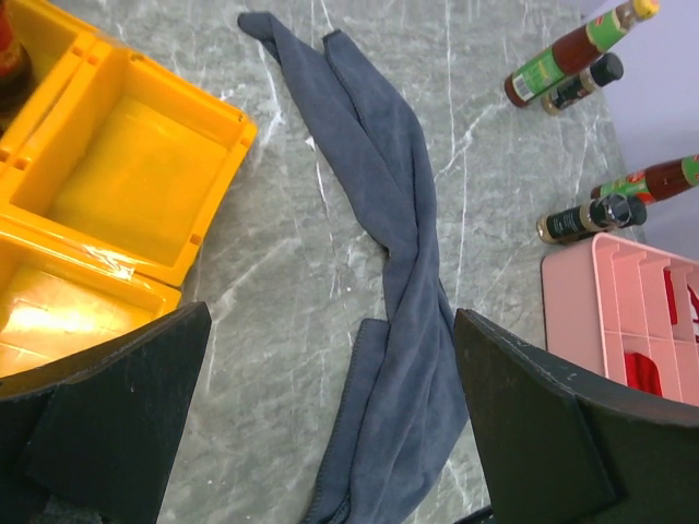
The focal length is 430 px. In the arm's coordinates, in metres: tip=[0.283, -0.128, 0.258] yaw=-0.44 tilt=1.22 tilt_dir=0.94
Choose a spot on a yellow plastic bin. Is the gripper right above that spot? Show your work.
Yellow plastic bin: pixel (125, 171)
Going straight down, the gripper lands at: (204, 358)
Offset right in the picture ≈ -0.083 m
Offset up in the picture ≈ 0.148 m
Picture right, in the arm's axes = (cos(yaw), sin(yaw)) = (cos(-0.44), sin(-0.44)) = (0.905, -0.426)
Picture up, in the arm's axes = (-sin(yaw), cos(yaw)) = (0.426, 0.905)
Move = offset right · picture right + offset up · picture up = -0.083 · (0.905, -0.426) + 0.148 · (0.426, 0.905) = (-0.012, 0.169) m
Goal = tip + move = (0.283, -0.128) + (-0.012, 0.169) = (0.271, 0.041) m
Length of the move = √((-0.012)² + 0.169²) = 0.169 m
Lined up (within 0.02 m)? 0.169 ≥ 0.02, so no
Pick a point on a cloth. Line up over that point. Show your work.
Cloth: pixel (401, 415)
Going straight down, the gripper lands at: (204, 358)
Offset right in the picture ≈ 0.185 m
Offset up in the picture ≈ -0.046 m
Picture right, in the arm's axes = (cos(yaw), sin(yaw)) = (cos(-0.44), sin(-0.44)) = (0.905, -0.426)
Picture up, in the arm's axes = (-sin(yaw), cos(yaw)) = (0.426, 0.905)
Move = offset right · picture right + offset up · picture up = 0.185 · (0.905, -0.426) + (-0.046) · (0.426, 0.905) = (0.148, -0.120) m
Goal = tip + move = (0.283, -0.128) + (0.148, -0.120) = (0.431, -0.248) m
Length of the move = √(0.148² + (-0.120)²) = 0.191 m
Already lined up (within 0.02 m)? 0.191 ≥ 0.02, so no
